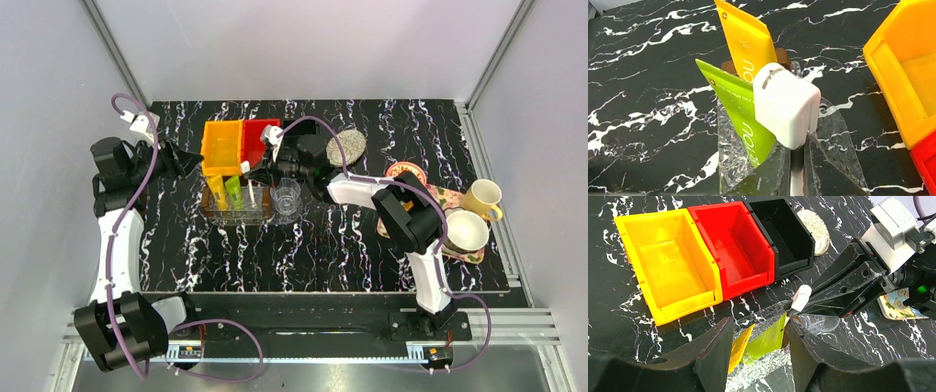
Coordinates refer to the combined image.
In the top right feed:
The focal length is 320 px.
To center on the green tube at pixel (739, 128), the arm must translate left.
In the left-right direction, the white toothbrush at pixel (782, 105) is displaced from the claw by 0.005 metres to the left.
Depth-wise, along the approach, the yellow tube at pixel (744, 40) lies in front of the fingers by 0.071 metres.
Moving straight along its axis, the tool tip reaches the level of the tray at pixel (836, 140) after 0.089 metres.
Along the camera's viewing axis, the green tube at pixel (739, 128) is 0.190 metres out.
